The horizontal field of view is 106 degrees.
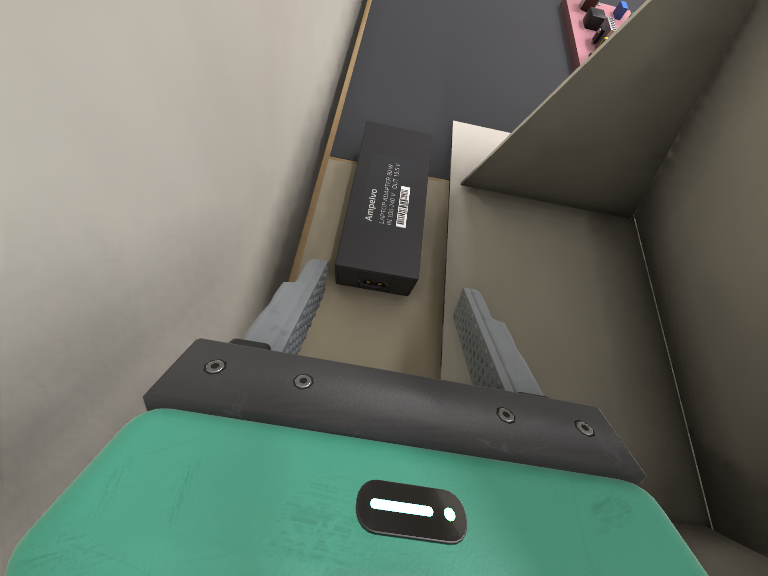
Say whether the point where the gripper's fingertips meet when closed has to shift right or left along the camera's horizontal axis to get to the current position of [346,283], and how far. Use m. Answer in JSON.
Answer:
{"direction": "left", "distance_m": 0.034}

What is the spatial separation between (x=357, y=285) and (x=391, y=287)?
0.026m

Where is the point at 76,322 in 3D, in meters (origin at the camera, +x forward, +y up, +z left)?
(0.073, -0.009, 0.077)

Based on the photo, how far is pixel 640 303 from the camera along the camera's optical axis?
0.835 feet

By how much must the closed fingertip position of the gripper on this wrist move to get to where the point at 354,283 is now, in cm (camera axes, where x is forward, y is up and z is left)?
(5.5, 0.4, 2.7)

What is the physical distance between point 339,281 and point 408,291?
53mm

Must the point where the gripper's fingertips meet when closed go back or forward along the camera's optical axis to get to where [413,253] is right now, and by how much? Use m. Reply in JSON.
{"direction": "forward", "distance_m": 0.042}

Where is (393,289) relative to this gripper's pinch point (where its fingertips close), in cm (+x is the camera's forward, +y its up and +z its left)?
(5.6, 0.0, -0.2)

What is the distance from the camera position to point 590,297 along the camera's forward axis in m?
0.250

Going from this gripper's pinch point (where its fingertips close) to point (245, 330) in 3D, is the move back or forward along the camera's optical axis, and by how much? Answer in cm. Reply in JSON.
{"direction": "forward", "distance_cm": 2.2}

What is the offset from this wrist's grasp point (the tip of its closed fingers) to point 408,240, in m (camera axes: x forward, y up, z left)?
(0.045, 0.035, -0.013)

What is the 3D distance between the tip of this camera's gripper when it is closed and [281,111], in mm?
133

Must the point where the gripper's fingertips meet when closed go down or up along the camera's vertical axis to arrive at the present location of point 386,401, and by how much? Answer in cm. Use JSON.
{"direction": "down", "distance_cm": 2.6}

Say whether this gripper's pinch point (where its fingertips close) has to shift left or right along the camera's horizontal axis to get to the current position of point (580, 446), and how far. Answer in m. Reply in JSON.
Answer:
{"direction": "right", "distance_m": 0.041}

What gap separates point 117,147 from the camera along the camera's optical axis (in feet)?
0.248

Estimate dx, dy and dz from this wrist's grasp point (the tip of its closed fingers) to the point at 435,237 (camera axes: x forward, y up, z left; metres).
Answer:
(0.090, 0.045, -0.040)

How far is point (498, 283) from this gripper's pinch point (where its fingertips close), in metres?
0.119

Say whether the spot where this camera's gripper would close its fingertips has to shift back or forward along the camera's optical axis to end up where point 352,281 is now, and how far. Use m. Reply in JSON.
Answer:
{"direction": "forward", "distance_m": 0.052}

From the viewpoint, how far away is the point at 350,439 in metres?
0.060
